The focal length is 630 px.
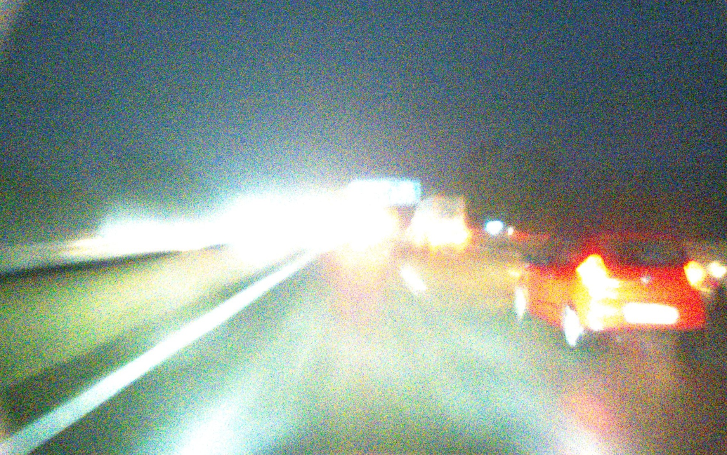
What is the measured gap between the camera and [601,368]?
6.81 meters

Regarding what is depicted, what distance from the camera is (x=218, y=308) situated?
11.0 meters

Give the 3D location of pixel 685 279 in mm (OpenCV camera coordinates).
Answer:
(3206, 499, 6203)

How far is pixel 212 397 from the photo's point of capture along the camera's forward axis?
225 inches

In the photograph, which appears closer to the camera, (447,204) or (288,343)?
(288,343)

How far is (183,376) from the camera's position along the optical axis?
6451 mm

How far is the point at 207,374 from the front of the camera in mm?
6475

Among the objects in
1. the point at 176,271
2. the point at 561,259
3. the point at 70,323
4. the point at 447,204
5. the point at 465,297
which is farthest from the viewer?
the point at 447,204

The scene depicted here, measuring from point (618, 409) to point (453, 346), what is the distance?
2644 mm

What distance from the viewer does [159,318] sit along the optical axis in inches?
395

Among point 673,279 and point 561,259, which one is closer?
point 673,279

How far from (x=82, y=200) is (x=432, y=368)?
209 ft

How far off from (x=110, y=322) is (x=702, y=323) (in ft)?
23.2

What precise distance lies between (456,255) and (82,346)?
45226 mm

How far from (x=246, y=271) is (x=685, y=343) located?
13.7 metres

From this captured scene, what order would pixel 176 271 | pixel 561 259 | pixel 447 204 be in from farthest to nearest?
1. pixel 447 204
2. pixel 176 271
3. pixel 561 259

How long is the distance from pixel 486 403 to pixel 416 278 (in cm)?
1271

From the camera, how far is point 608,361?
7030 millimetres

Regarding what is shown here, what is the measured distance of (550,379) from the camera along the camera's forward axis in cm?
634

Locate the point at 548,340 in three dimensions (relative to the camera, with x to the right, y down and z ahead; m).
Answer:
(2.55, 1.48, 8.62)

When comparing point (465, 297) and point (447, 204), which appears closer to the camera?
point (465, 297)

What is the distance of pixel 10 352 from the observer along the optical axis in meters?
6.15

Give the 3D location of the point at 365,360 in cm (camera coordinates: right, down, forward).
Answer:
(2, 145, 719)
